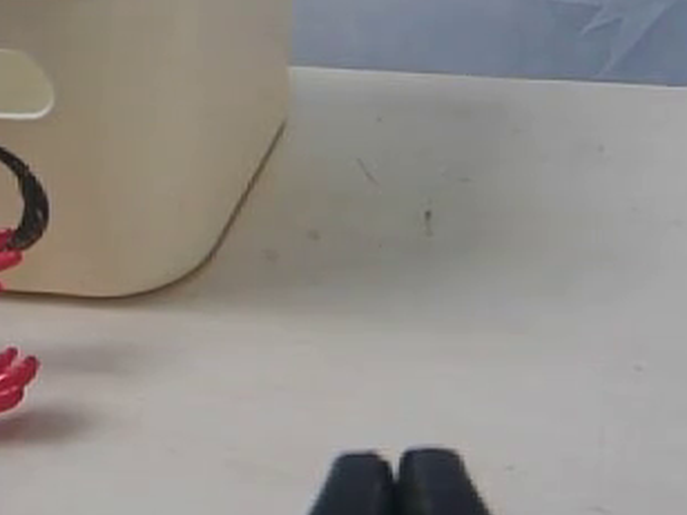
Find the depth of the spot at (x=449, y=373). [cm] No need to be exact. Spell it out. forty-three centimetres
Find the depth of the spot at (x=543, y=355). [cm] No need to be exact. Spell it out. forty-four centimetres
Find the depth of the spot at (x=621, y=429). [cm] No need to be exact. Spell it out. forty centimetres
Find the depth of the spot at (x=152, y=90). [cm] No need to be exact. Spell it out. forty-three centimetres
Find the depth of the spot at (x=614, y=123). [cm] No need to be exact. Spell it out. sixty-one centimetres
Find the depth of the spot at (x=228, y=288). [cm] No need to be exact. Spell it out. forty-nine centimetres
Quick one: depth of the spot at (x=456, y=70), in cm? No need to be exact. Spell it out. eighty-one centimetres
